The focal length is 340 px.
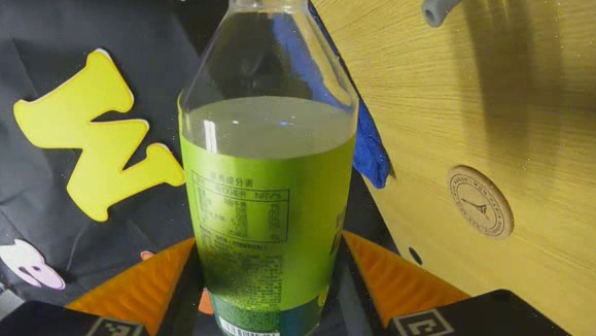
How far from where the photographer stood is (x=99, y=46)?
51.9 cm

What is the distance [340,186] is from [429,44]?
0.190m

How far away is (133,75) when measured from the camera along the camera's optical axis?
21.74 inches

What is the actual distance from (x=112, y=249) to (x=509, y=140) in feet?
2.707

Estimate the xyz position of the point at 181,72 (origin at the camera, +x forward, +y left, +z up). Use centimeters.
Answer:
(56.2, 21.8, 19.8)

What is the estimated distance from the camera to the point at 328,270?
0.426ft

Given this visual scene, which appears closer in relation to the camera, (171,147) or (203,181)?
(203,181)

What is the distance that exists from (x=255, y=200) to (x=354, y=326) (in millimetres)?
60

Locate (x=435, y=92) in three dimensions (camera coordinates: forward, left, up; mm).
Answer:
(264, -123, 69)

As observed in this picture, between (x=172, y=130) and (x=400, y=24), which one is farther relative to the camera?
(x=172, y=130)

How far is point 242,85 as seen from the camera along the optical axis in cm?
8.5

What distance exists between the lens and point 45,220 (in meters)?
0.652

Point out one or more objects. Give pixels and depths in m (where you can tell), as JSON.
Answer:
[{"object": "round coaster", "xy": [481, 201], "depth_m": 0.292}, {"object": "clear water bottle", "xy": [269, 168]}]

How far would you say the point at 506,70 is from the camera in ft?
0.554

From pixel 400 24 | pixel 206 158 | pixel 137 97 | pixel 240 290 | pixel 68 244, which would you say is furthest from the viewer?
pixel 68 244

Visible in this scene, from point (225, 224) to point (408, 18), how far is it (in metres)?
0.228

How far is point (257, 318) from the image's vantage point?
0.400ft

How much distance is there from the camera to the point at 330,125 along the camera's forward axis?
9.2 centimetres
